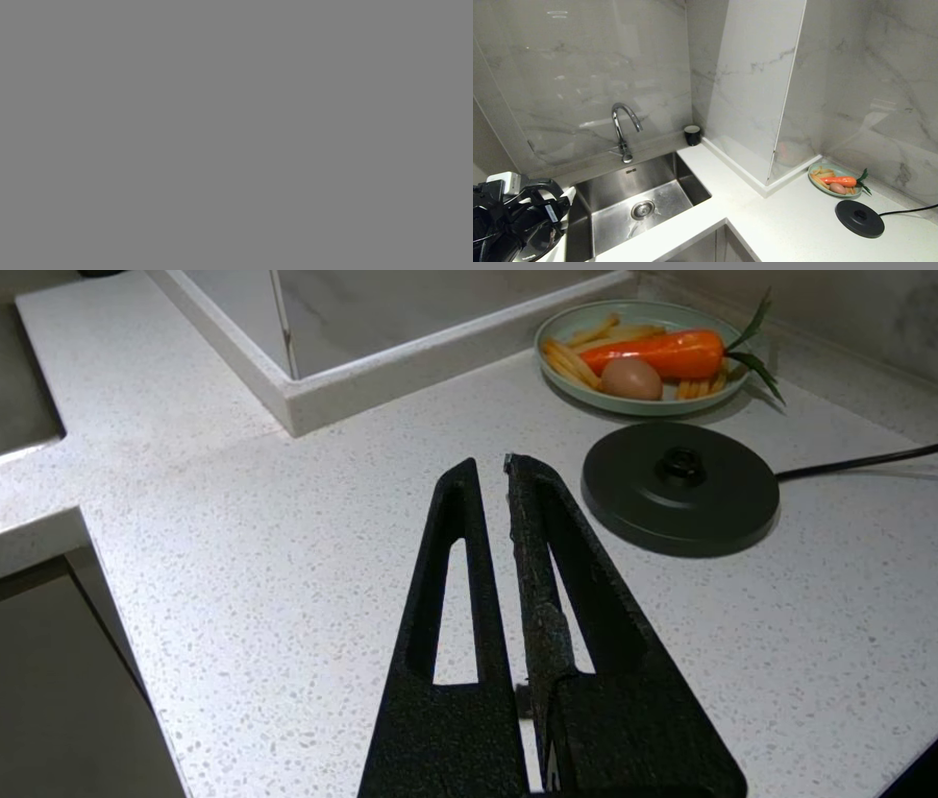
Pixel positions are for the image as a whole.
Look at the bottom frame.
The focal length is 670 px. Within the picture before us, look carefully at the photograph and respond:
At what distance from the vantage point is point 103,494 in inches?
20.78

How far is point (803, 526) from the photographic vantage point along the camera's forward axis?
48.5 centimetres

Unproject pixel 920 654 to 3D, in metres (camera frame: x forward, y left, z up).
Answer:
(0.404, -0.266, -0.071)

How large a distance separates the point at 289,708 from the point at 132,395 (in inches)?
16.28

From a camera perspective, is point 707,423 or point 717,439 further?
point 707,423

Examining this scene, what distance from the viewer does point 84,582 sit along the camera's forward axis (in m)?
0.579

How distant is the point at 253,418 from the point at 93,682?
307 millimetres

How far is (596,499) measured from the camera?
1.619 feet

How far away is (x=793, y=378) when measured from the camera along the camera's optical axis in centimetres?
61.5

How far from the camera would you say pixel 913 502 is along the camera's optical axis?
0.502 metres

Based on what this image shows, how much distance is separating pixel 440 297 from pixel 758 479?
317 mm

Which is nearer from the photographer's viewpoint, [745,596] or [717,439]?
[745,596]

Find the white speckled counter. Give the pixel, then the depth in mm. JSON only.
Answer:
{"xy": [280, 567], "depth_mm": 467}

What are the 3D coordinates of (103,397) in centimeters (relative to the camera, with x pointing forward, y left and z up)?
(63.4, 35.6, 13.2)

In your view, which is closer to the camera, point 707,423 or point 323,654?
point 323,654

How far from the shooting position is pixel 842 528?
48.2 cm

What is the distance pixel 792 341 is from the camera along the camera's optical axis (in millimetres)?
618

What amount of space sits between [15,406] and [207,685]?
29.05 inches
